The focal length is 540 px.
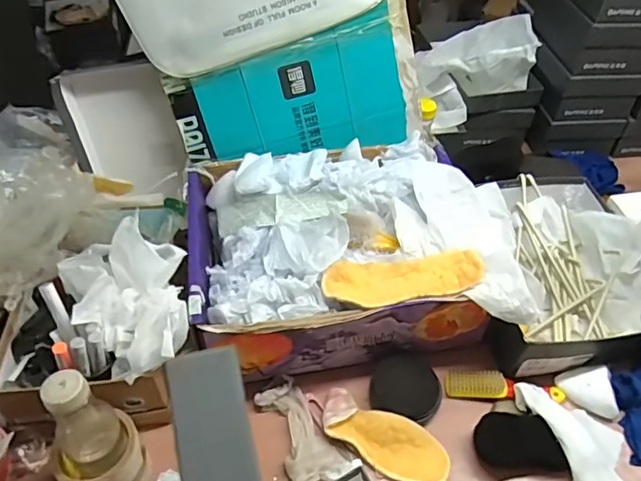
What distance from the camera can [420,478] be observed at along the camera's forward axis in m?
0.650

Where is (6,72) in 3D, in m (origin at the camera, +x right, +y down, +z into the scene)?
(-0.540, -0.289, 0.962)

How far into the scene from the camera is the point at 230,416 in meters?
0.299

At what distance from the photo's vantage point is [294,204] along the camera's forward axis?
0.755m

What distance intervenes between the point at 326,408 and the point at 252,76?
0.472m

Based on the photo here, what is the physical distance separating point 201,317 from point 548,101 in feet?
2.550

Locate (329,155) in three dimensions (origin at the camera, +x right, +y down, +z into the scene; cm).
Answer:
(1.5, -13.5, 85.5)

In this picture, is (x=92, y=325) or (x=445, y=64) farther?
(x=445, y=64)

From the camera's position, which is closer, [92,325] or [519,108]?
[92,325]

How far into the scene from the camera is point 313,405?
713 mm

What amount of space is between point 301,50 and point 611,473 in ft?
2.264

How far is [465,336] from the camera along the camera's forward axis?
2.444 feet

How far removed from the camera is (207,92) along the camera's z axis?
0.780 metres

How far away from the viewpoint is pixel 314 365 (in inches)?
28.84

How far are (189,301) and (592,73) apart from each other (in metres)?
0.793

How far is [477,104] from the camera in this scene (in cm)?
100.3

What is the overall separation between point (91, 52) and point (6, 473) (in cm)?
238.5

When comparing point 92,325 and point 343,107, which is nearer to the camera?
point 92,325

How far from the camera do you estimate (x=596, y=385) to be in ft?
2.305

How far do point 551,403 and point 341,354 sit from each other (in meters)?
0.275

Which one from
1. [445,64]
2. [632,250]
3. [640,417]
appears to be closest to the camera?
[640,417]

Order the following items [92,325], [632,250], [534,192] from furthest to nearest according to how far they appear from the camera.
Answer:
1. [534,192]
2. [632,250]
3. [92,325]

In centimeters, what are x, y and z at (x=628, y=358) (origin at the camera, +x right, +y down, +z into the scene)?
(42.8, 16.4, 73.1)
